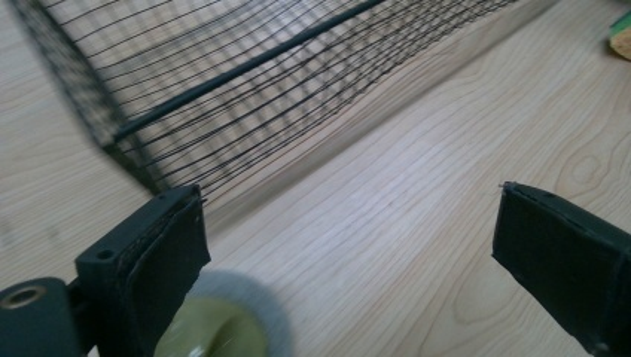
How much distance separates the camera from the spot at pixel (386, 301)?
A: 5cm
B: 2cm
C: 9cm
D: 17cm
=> D
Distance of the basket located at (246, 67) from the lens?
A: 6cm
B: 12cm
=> B
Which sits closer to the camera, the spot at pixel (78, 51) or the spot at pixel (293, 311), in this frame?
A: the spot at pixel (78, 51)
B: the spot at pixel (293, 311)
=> B
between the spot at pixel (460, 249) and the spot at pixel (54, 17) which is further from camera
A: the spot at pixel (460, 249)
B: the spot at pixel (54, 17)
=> B
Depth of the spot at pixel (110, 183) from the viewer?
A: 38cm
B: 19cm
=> B
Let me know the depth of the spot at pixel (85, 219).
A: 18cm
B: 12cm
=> A
